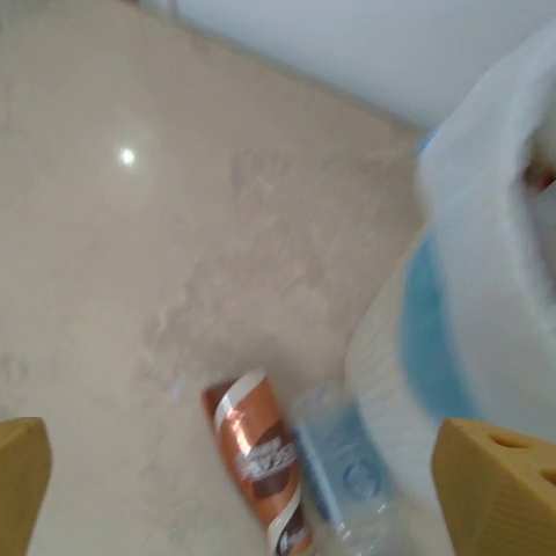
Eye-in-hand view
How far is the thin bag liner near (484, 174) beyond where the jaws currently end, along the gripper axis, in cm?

~9.0 centimetres

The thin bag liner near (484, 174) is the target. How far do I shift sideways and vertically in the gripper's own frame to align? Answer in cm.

8.4 centimetres to the right, 3.3 centimetres up

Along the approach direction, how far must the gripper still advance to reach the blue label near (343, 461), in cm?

~17.6 centimetres

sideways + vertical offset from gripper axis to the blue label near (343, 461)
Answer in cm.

7.7 centimetres to the right, 20.8 centimetres down

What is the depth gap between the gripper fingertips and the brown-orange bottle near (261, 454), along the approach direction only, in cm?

~17.5 centimetres

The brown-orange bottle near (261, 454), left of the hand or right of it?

Right

